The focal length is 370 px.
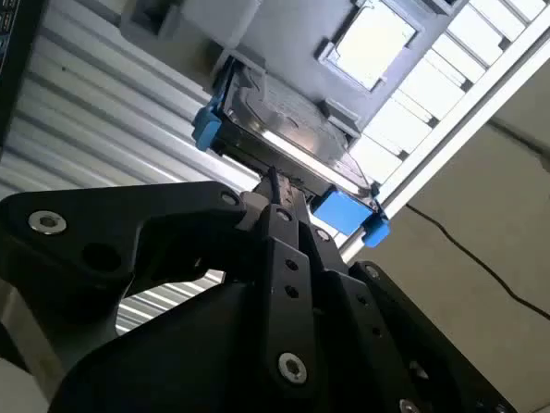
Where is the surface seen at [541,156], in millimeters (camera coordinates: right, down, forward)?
(362, -67, 500)

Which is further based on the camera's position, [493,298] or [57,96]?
[493,298]

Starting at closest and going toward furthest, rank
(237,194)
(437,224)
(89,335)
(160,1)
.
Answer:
(89,335)
(237,194)
(160,1)
(437,224)

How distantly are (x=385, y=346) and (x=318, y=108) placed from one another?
248mm

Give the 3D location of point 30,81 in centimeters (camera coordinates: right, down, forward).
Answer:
(-20.9, -10.7, 30.4)

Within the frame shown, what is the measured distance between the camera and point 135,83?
309 mm

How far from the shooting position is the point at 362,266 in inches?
4.79

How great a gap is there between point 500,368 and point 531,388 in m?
0.313

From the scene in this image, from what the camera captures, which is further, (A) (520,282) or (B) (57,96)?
(A) (520,282)

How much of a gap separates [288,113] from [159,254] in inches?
6.04

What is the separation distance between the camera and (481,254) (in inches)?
56.04

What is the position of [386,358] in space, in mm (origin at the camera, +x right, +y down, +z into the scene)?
(24, 33, 80)

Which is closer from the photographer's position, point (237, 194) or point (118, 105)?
point (237, 194)

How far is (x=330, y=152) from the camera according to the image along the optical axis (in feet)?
0.695

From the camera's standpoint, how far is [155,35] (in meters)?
0.253

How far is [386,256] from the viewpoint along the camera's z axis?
1.446 metres

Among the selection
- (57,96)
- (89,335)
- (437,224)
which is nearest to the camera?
(89,335)

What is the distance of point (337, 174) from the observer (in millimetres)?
193

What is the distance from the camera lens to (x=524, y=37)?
30.0 centimetres

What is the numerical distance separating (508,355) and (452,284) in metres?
0.638

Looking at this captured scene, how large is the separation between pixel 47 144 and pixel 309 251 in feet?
1.046

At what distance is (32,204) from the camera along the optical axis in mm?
75

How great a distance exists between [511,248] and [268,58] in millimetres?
1465
